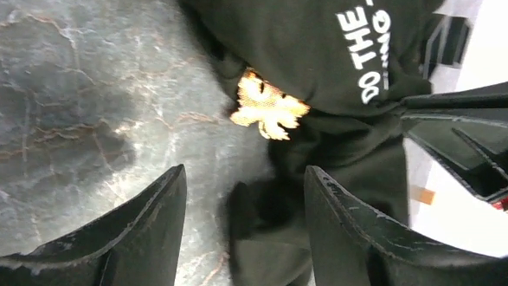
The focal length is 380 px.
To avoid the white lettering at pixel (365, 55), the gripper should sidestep left.
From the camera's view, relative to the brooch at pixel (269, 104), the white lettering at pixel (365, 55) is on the right.
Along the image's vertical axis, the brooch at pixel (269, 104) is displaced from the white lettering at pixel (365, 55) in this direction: down.
